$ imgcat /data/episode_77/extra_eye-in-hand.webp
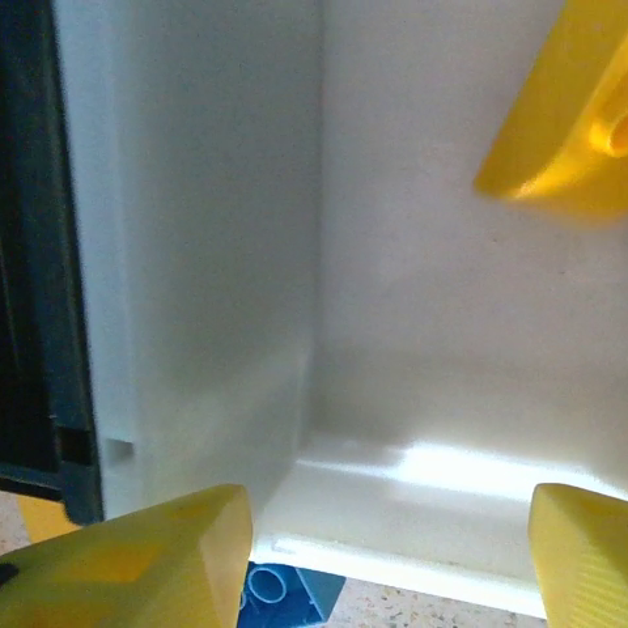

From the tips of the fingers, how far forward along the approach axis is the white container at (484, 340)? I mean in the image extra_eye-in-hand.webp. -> 5.8 cm
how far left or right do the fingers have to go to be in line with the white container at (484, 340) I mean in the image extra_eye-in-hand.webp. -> right: 2.7 cm
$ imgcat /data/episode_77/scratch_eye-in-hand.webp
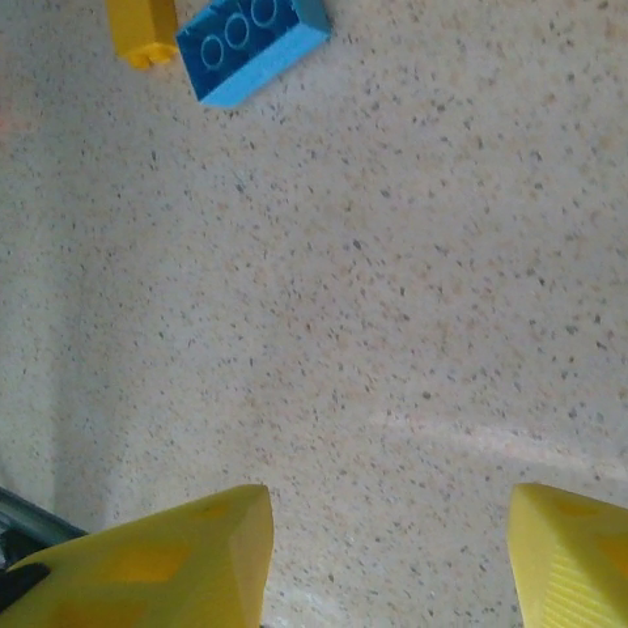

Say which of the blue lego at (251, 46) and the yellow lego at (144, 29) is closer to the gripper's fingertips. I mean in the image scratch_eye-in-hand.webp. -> the blue lego
